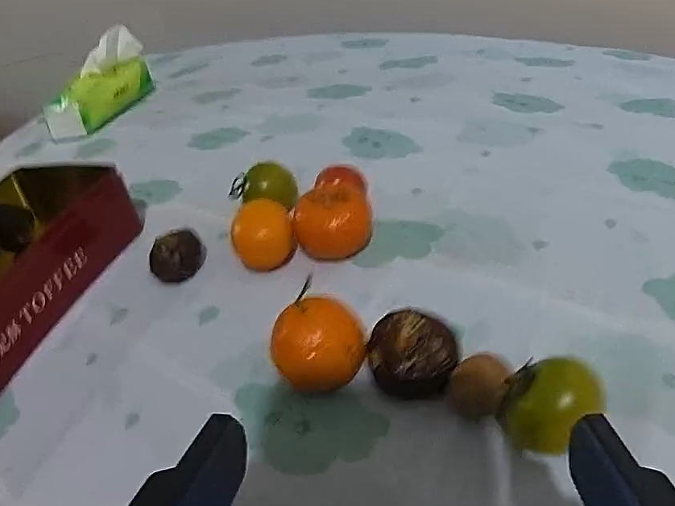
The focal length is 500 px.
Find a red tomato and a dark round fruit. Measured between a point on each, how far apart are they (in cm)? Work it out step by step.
Red tomato: pixel (337, 175), depth ~ 28.6 cm
Dark round fruit: pixel (412, 353), depth ~ 19.0 cm
Offset in the image plane ~ 10.2 cm
Depth offset = 28.6 - 19.0 = 9.6 cm
Straight-line distance = sqrt(offset in the image plane**2 + depth offset**2) = sqrt(10.2**2 + 9.6**2) = 14.0 cm
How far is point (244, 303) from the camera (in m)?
0.250
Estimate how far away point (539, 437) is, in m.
0.161
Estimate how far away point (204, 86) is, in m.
0.555
